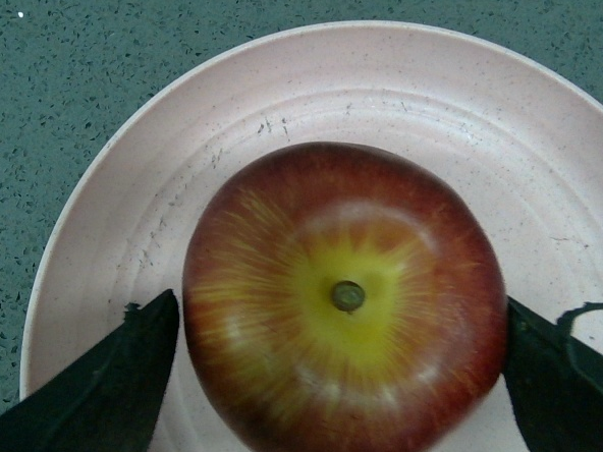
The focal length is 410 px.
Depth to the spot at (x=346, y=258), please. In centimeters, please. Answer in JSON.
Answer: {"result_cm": 8.0}
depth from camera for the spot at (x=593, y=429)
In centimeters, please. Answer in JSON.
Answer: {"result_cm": 7.1}
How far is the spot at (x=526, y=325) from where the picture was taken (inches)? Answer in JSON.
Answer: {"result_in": 3.5}
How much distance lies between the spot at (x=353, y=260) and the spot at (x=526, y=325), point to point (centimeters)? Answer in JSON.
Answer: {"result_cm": 4.2}
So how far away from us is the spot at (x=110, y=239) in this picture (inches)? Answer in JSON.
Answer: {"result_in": 5.4}
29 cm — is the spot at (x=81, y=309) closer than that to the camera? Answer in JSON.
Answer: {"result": true}
